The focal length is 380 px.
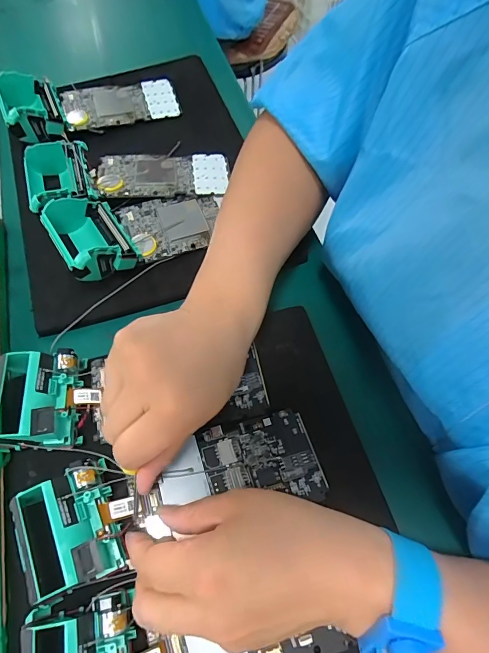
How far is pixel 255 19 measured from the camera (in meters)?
0.901

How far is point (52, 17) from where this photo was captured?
25.38 inches

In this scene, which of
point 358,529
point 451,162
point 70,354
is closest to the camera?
point 358,529

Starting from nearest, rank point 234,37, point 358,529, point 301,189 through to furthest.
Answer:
point 358,529 < point 301,189 < point 234,37

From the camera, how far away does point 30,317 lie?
0.316 m

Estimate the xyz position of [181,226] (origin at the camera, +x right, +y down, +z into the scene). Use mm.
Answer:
(-62, -91, 358)

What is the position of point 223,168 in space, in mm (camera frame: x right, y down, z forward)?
(-26, -157, 398)

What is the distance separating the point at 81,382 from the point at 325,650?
0.759 feet

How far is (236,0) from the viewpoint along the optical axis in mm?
832

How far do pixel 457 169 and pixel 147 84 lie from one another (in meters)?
0.388

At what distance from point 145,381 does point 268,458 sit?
11.2cm

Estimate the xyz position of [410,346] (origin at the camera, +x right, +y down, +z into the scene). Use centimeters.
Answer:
(9.5, 1.4, 23.6)

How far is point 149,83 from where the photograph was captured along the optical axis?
462 millimetres

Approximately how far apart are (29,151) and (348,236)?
308mm

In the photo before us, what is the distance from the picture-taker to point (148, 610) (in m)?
0.181

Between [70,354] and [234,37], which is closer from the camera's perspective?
[70,354]

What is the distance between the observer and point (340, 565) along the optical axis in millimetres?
187

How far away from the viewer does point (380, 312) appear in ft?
0.843

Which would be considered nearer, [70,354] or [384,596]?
[384,596]

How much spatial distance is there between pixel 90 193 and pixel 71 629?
33.2 cm

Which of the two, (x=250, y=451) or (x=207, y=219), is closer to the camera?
(x=250, y=451)

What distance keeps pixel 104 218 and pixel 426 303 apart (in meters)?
0.267

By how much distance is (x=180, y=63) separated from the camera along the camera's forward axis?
19.31 inches
